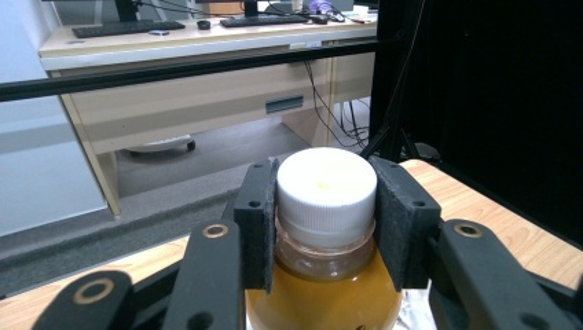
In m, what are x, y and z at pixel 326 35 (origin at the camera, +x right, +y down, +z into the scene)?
(0.167, -0.629, 1.438)

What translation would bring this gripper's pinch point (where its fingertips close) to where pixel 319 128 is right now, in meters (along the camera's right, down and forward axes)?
(0.155, -0.226, 1.669)

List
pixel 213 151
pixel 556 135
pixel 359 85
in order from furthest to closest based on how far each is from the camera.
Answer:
pixel 213 151 > pixel 359 85 > pixel 556 135

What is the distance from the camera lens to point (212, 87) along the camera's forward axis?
4.348 ft

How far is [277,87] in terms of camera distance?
1.471 metres

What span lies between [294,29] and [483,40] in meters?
0.809

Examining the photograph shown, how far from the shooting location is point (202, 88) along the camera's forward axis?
130.9 centimetres

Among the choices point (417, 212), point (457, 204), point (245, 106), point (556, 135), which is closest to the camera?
point (417, 212)

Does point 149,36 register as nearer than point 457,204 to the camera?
No

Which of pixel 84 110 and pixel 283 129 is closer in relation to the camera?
pixel 84 110

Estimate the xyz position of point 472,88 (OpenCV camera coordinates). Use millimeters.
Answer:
(807, -343, 1327)

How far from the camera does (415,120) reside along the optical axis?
5.098 ft

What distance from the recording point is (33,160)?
1.106 m

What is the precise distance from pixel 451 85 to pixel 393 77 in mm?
278

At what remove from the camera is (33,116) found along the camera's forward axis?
1.044 meters

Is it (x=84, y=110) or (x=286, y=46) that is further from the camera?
(x=286, y=46)

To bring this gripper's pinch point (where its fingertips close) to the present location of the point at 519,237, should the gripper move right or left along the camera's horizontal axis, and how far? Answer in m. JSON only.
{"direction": "right", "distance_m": 0.342}

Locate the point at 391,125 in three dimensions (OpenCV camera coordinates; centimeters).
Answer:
(49.8, -19.8, 149.9)

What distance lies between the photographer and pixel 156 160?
1784 millimetres

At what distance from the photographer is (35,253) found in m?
1.197

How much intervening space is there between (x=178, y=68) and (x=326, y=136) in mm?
1023

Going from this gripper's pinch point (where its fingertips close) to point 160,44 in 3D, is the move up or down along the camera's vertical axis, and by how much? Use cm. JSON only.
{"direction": "up", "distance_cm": 46.5}

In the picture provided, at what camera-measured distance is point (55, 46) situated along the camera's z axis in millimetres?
1046

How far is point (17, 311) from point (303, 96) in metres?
1.377

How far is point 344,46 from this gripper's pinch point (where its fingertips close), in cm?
116.4

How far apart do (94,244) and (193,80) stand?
0.805 meters

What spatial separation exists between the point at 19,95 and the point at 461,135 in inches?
65.57
